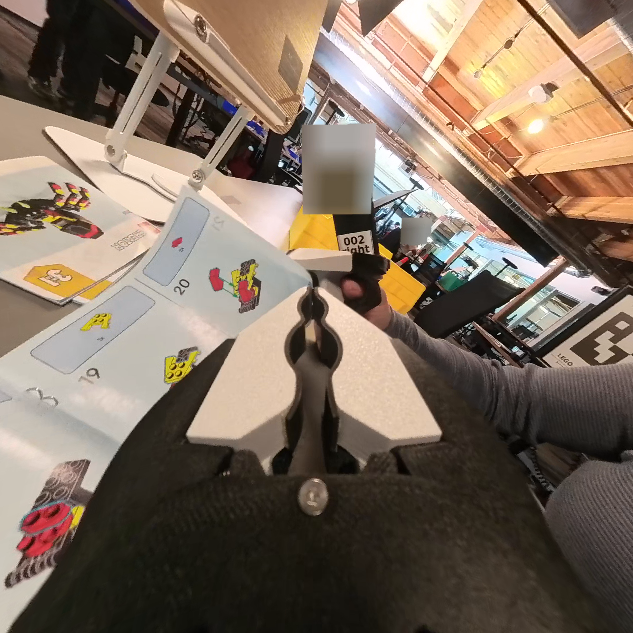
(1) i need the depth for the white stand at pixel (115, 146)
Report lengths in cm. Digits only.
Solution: 28.9
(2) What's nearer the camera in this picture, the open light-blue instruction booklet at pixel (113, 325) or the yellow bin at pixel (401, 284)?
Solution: open light-blue instruction booklet
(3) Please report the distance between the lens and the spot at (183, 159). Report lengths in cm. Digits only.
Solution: 53.0
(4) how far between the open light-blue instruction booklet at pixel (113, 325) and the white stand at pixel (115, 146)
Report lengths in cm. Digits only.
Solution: 26.0
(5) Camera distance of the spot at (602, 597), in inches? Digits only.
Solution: 8.6
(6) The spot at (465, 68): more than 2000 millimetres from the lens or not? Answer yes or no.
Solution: yes
